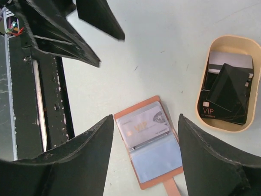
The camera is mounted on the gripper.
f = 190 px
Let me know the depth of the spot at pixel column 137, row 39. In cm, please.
43.8
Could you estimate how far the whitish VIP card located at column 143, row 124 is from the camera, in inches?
14.4
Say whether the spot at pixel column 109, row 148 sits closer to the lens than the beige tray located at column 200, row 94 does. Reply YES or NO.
YES
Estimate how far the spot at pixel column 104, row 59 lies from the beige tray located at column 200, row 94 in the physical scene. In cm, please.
23.4
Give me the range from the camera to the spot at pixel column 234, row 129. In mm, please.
324
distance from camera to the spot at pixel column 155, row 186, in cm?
34.7
